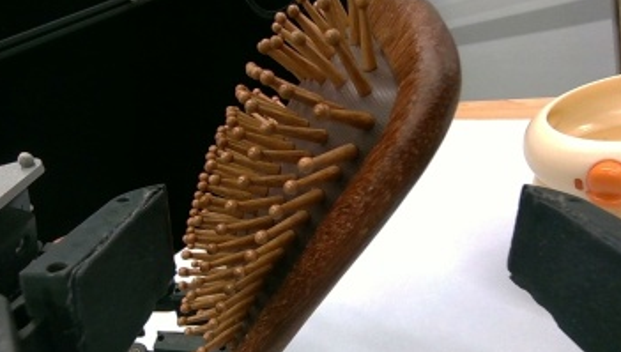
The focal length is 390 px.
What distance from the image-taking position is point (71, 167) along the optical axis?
1.12 meters

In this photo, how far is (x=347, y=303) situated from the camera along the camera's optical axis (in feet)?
0.95

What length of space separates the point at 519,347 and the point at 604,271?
0.17 metres

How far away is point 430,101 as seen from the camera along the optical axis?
3.10 inches

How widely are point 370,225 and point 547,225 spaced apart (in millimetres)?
39

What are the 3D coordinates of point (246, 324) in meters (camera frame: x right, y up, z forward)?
(-0.018, -0.043, 0.110)

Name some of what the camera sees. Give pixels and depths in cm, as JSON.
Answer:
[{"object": "orange button", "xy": [607, 179], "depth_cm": 16.7}]

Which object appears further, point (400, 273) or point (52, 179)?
point (52, 179)

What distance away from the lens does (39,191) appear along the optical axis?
1085mm

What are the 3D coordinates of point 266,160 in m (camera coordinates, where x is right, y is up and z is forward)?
(-0.013, 0.005, 0.109)

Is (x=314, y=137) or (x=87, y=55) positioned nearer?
(x=314, y=137)

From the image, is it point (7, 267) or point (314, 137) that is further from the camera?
point (7, 267)

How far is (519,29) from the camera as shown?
1328 mm

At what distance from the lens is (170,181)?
51.07 inches

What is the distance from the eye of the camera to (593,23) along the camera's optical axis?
1179 mm

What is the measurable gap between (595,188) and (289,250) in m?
0.15

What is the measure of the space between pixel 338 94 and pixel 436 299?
20.4 centimetres

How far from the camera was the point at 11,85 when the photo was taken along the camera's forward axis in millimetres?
993
